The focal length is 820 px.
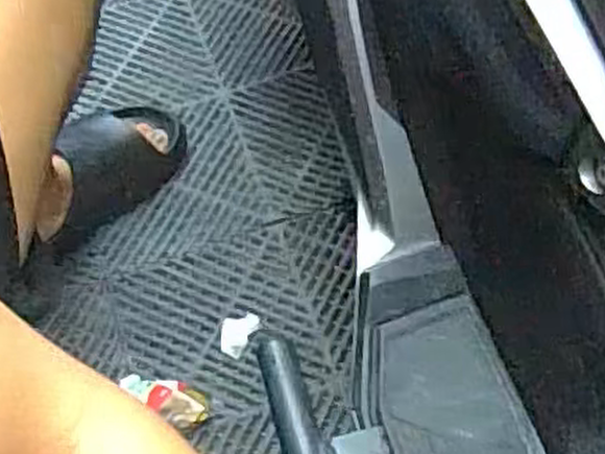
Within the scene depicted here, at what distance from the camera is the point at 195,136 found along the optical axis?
3.262ft

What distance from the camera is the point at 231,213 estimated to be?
94.1 centimetres

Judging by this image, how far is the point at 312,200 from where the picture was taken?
3.089 ft

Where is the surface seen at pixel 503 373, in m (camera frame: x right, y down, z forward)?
(0.122, 0.089, 0.500)

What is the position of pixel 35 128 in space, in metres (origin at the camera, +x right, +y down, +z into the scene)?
(-0.225, -0.083, 0.685)

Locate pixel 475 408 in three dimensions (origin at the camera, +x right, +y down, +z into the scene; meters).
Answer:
(0.103, 0.109, 0.489)

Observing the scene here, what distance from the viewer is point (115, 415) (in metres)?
0.329

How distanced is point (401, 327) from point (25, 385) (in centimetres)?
26.3

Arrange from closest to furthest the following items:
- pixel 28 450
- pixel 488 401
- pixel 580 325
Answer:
pixel 28 450
pixel 580 325
pixel 488 401

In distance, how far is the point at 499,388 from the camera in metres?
0.495

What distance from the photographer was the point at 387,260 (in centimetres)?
51.9

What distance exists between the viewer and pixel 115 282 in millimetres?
896

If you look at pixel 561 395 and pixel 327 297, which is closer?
pixel 561 395

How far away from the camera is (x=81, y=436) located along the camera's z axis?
0.322 metres

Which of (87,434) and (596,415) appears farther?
(596,415)

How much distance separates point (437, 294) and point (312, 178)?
46.4 cm

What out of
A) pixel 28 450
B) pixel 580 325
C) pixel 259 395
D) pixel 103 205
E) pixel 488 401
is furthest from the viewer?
pixel 103 205

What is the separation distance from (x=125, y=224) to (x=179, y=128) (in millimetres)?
135

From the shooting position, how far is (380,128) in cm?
49.8

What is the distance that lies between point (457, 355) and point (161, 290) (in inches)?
18.35

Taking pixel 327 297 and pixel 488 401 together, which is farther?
pixel 327 297

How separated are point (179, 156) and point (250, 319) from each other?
0.227 metres

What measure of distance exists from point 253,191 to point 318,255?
0.114 meters
